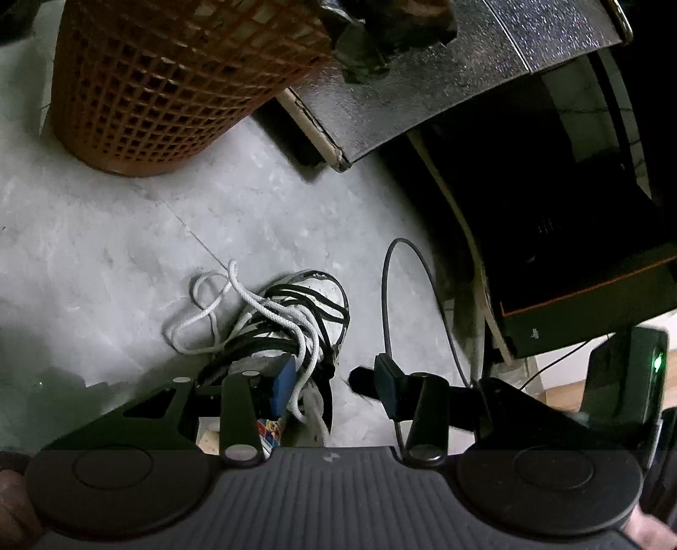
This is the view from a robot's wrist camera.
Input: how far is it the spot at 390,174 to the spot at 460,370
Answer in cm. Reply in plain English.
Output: Best guess: 48.5 centimeters.
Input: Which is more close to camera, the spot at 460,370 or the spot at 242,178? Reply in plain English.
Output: It's the spot at 242,178.
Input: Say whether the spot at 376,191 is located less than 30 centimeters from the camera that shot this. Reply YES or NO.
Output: NO.
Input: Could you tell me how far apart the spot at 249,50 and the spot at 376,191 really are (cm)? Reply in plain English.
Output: Best guess: 48.5 centimeters.
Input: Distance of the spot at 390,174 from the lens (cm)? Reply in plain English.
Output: The camera is 68.5 centimeters from the spot at 390,174.
